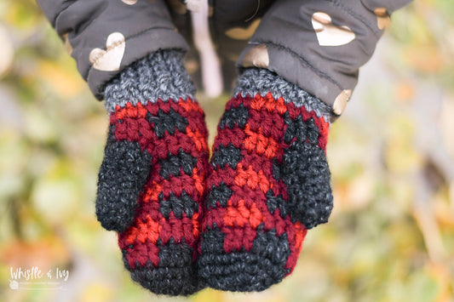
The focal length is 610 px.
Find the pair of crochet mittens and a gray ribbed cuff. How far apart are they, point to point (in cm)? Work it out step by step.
Pair of crochet mittens: pixel (217, 195), depth ~ 47.1 cm
Gray ribbed cuff: pixel (279, 90), depth ~ 49.4 cm
Difference in the image plane ~ 9.6 cm
Depth difference = 49.4 - 47.1 = 2.3 cm
Total distance = sqrt(difference in the image plane**2 + depth difference**2) = sqrt(9.6**2 + 2.3**2) = 9.9 cm
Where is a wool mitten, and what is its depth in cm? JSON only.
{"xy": [154, 173], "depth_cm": 48.6}
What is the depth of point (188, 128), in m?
0.498
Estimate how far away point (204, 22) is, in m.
0.584
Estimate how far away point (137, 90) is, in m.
0.499
